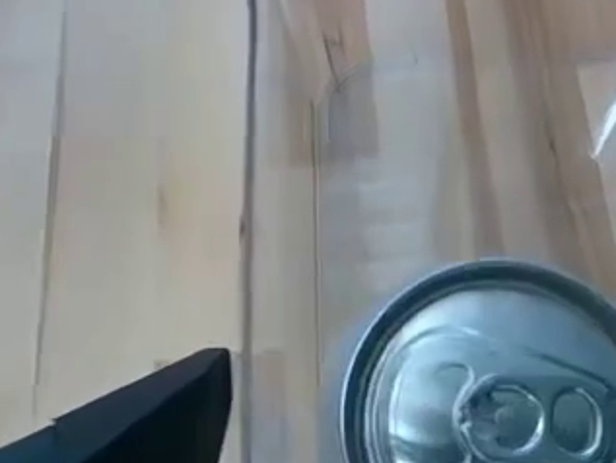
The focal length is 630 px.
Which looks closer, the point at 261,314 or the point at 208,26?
the point at 261,314

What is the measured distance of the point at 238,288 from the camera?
0.812 ft

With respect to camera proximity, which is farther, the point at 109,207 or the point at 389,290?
the point at 109,207

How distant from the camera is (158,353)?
24.2 centimetres

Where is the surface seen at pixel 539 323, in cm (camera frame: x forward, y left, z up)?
(10.8, -4.2, -1.7)

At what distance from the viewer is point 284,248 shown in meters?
0.251

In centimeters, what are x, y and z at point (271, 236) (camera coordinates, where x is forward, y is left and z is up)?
(25.4, 1.4, -0.2)

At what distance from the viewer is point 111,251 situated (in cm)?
25.8

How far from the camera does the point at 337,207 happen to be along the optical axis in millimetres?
255

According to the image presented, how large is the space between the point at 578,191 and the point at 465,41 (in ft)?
0.277

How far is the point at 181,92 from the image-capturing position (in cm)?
28.1

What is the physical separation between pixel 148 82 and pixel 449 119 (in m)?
0.130

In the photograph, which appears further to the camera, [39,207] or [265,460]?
[39,207]

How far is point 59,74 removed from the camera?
29.0 centimetres

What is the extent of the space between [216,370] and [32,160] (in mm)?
208

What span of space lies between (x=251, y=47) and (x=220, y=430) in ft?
0.707

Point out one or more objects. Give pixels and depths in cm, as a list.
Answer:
- blue-and-white can (504, 428): 10.2 cm

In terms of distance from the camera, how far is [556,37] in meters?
0.274
